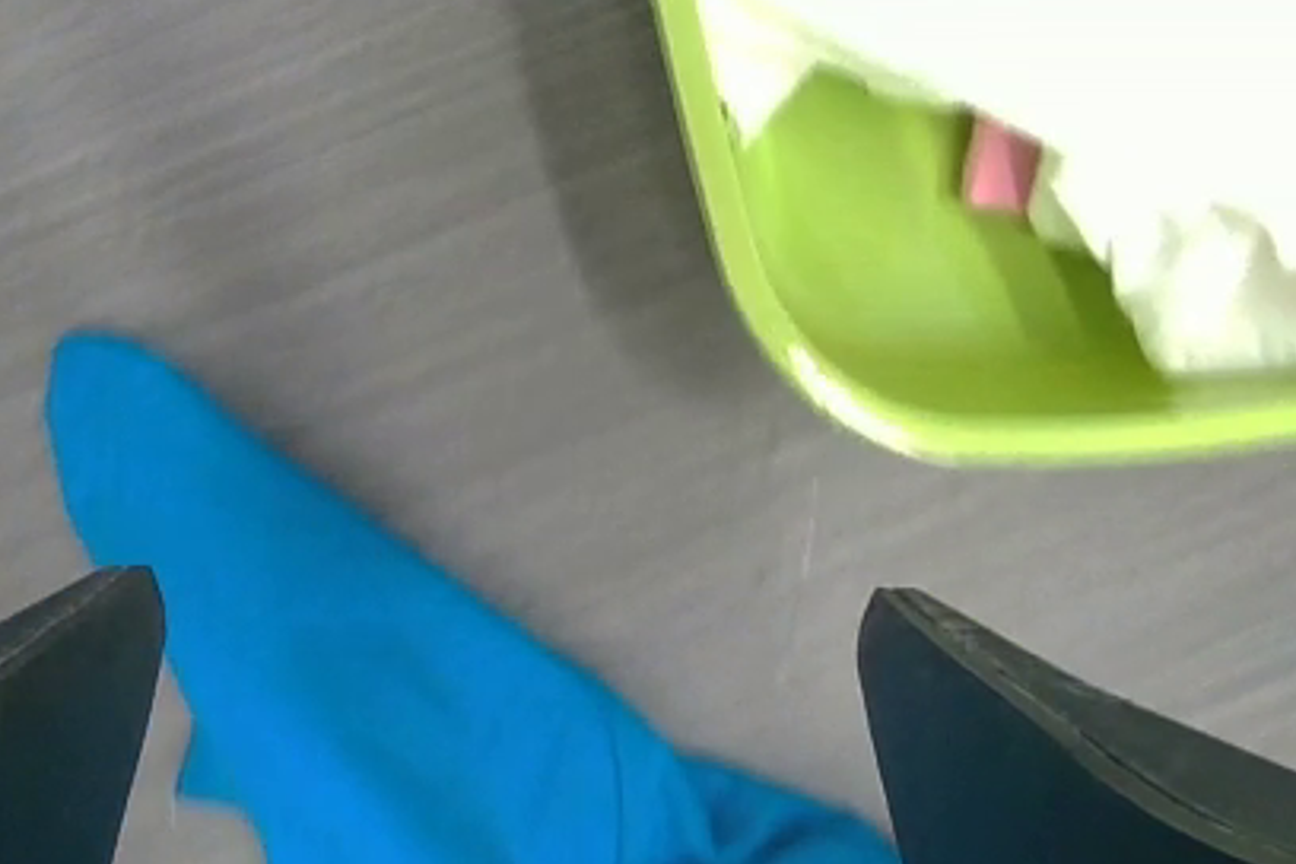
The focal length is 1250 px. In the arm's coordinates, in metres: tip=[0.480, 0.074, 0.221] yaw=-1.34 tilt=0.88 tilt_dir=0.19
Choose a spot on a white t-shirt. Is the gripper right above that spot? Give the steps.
White t-shirt: at (1221, 84)
Spot straight below the gripper: (484, 530)
Offset right in the picture ≈ 0.161 m
Offset up in the picture ≈ 0.103 m
Picture right, in the arm's axes = (cos(yaw), sin(yaw)) = (cos(-1.34), sin(-1.34)) = (0.229, -0.973)
Picture up, in the arm's axes = (-sin(yaw), cos(yaw)) = (0.973, 0.229)
Move = offset right × picture right + offset up × picture up = 0.161 × (0.229, -0.973) + 0.103 × (0.973, 0.229) = (0.137, -0.133) m
Goal = tip + move = (0.480, 0.074) + (0.137, -0.133) = (0.617, -0.059) m
Distance to move = √(0.137² + (-0.133)²) = 0.191 m
Lined up (within 0.02 m)? 0.191 ≥ 0.02, so no
